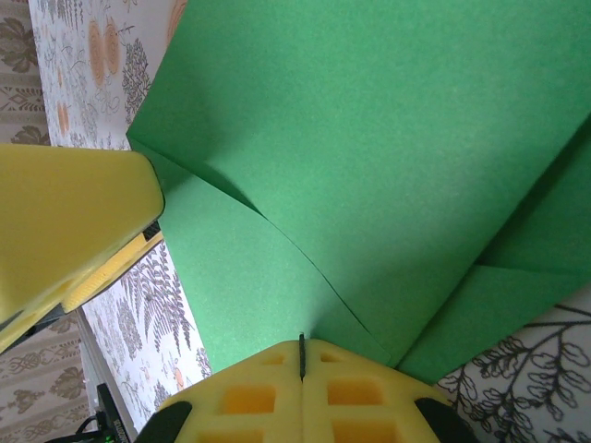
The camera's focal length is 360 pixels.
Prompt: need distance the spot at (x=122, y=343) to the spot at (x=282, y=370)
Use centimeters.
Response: ~30.2 centimeters

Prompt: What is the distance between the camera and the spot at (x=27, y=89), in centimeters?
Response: ~51.4 centimeters

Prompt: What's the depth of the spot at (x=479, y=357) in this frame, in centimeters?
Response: ~6.1 centimeters

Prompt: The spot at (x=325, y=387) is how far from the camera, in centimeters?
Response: ~6.7 centimeters

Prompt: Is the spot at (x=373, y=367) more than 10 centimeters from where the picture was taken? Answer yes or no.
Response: no

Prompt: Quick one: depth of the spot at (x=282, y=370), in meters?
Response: ~0.073 meters

